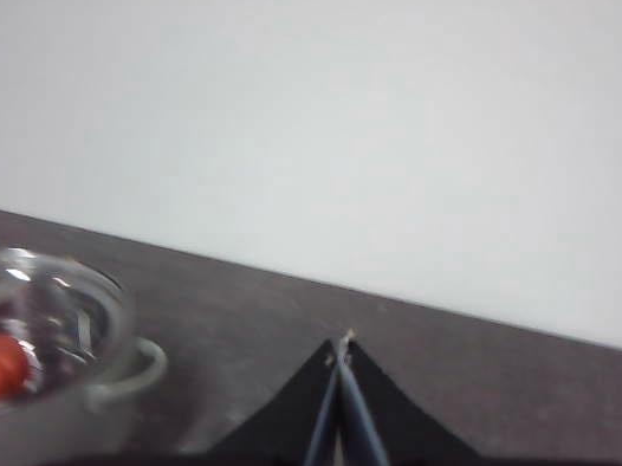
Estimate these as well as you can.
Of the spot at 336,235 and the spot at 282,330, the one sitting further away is the spot at 336,235.
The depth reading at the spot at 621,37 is 63 cm.
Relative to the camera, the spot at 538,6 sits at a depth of 64 cm.
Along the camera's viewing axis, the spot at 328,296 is 81 cm out.
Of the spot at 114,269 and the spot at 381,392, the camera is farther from the spot at 114,269.
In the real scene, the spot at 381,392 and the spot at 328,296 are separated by 72 cm, point to point.
